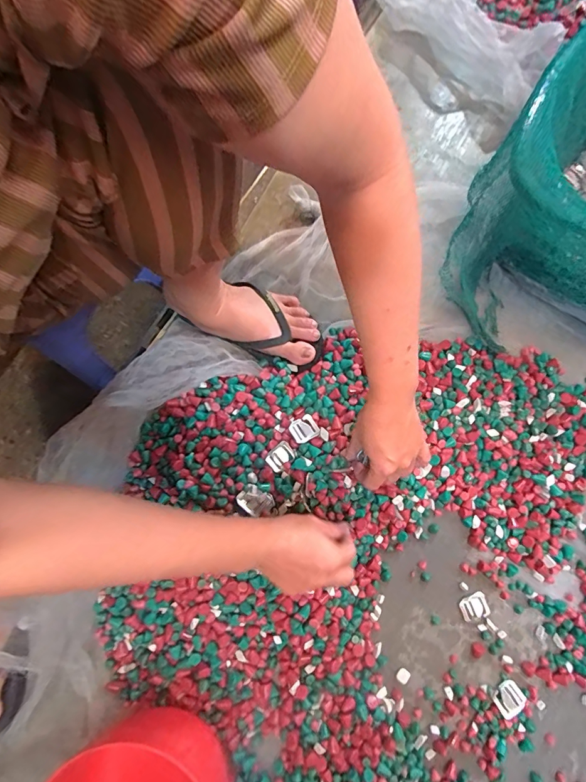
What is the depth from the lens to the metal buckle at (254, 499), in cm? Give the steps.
Opposite edges: (234, 501), (275, 501)
Actual span parallel to the image plane ≈ 5.0 cm
Span in the image = 275 − 234 = 41 px
Focal length ≈ 380 px
Depth = focal length × actual span ÷ span in the image = 380 × 5.0 ÷ 41 = 46.3 cm
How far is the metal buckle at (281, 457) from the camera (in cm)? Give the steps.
Opposite edges: (269, 467), (291, 447)
Actual span parallel to the image plane ≈ 3.7 cm
Span in the image = √((291 − 269)² + (467 − 447)²) = 30 px
Depth = focal length × actual span ÷ span in the image = 380 × 3.7 ÷ 30 = 46.9 cm
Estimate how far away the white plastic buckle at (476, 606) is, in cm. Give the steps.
Opposite edges: (460, 612), (487, 602)
Actual span parallel to the image plane ≈ 3.7 cm
Span in the image = √((487 − 460)² + (612 − 602)²) = 29 px
Depth = focal length × actual span ÷ span in the image = 380 × 3.7 ÷ 29 = 48.5 cm
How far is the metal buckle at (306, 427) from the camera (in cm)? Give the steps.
Opposite edges: (291, 436), (315, 422)
Actual span parallel to the image plane ≈ 3.5 cm
Span in the image = √((315 − 291)² + (436 − 422)²) = 28 px
Depth = focal length × actual span ÷ span in the image = 380 × 3.5 ÷ 28 = 47.5 cm
